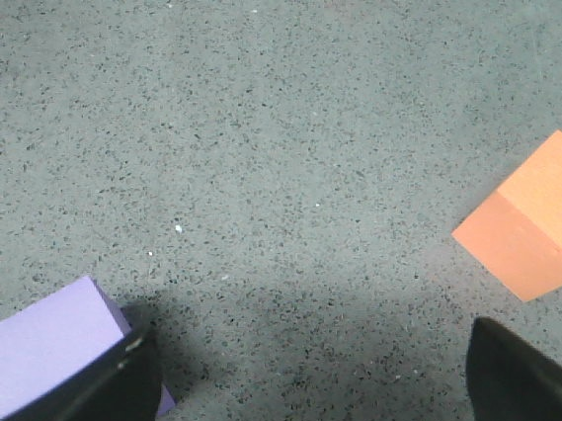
Going sideways from the left border of the picture to the orange cube at (548, 218), would the path cross the lilac cube at (54, 341)'s horizontal position?
yes

Turned upside down, would this picture show the orange cube at (548, 218) on the gripper's right?
no

Suppose the image is rotated 180 degrees. Which of the lilac cube at (54, 341) or the orange cube at (548, 218) would end up nearer the bottom edge?
the orange cube

